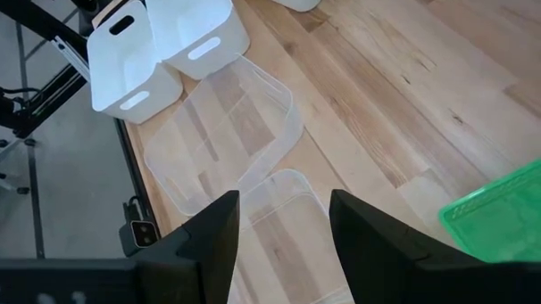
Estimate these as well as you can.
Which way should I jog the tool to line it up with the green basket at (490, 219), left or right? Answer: Right.
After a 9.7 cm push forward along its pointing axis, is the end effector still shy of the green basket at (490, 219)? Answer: Yes.
